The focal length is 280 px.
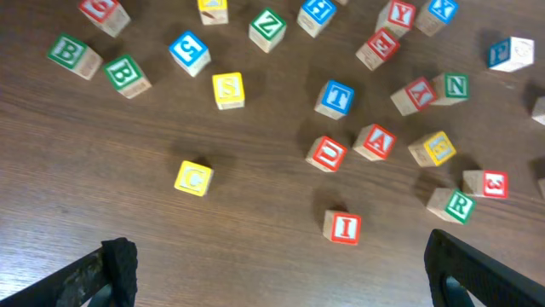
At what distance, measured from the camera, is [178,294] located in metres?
0.300

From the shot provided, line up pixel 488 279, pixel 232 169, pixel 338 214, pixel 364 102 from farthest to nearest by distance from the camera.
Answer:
pixel 364 102
pixel 232 169
pixel 338 214
pixel 488 279

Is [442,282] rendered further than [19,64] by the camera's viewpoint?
No

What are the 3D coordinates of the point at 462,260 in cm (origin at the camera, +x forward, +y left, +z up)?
(7.3, -5.1, -2.9)

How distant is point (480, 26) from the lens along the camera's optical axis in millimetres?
366

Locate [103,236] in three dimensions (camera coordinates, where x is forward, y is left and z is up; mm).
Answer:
(296, 183, -89)

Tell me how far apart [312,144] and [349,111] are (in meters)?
0.063

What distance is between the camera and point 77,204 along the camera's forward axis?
29.6 centimetres

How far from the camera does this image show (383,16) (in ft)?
1.097

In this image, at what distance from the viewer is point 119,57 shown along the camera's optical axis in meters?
0.313

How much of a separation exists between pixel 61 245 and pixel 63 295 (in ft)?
0.968

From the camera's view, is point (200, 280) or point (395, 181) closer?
point (200, 280)

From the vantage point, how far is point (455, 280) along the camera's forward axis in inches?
3.02

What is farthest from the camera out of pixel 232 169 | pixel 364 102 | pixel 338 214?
pixel 364 102

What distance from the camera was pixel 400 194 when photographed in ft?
1.100

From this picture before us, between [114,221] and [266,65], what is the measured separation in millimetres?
246

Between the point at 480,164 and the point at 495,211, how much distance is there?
6.3 centimetres

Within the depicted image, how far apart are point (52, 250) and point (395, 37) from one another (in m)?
0.459

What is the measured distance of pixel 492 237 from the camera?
0.343m

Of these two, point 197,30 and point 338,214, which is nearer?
point 338,214

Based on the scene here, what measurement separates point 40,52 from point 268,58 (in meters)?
0.255

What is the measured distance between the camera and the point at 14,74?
30.0cm

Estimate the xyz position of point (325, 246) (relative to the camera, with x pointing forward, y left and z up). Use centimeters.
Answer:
(32.1, -6.1, -10.8)
